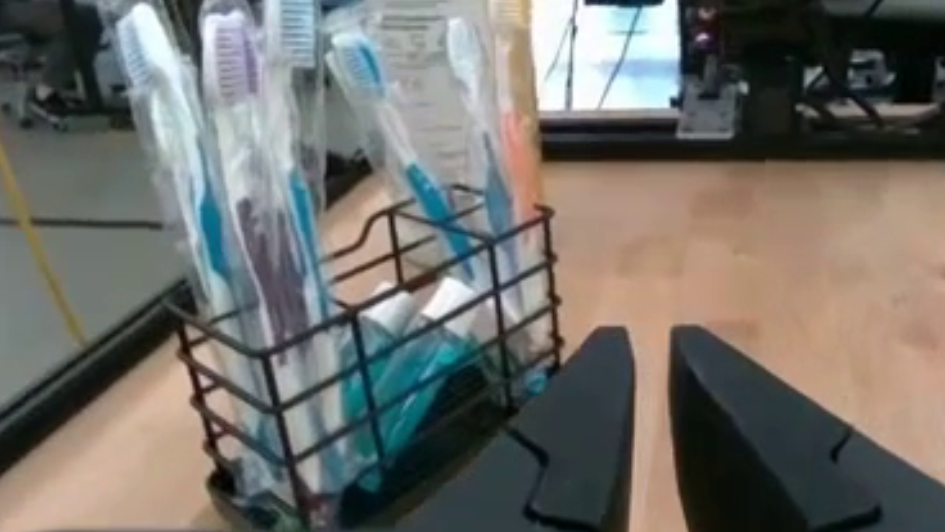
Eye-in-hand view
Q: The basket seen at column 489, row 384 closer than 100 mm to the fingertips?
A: no
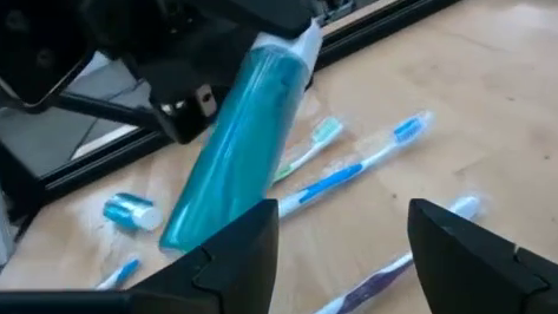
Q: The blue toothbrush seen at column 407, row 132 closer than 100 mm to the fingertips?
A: no
